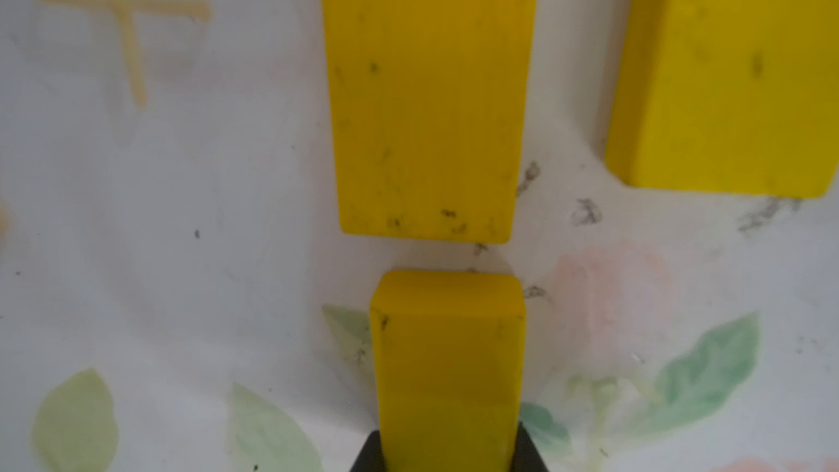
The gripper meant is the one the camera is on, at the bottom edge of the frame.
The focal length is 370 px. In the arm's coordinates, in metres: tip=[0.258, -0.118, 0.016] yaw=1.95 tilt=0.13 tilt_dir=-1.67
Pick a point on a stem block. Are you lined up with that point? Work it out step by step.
Stem block: pixel (425, 81)
Going straight down, the gripper lands at: (450, 451)
Error right in the image ≈ -0.002 m
Error up in the image ≈ 0.084 m
Image right, in the arm's axes = (cos(yaw), sin(yaw)) = (cos(1.95), sin(1.95)) = (-0.370, 0.929)
Image up, in the arm's axes = (-sin(yaw), cos(yaw)) = (-0.929, -0.370)
Move = error right * image right + error up * image up = -0.002 * (-0.370, 0.929) + 0.084 * (-0.929, -0.370) = (-0.077, -0.033) m
Goal = tip + move = (0.258, -0.118) + (-0.077, -0.033) = (0.181, -0.151) m
Length of the move = sqrt((-0.077)^2 + (-0.033)^2) = 0.084 m
Lined up (within 0.02 m)? 0.084 >= 0.02, so no
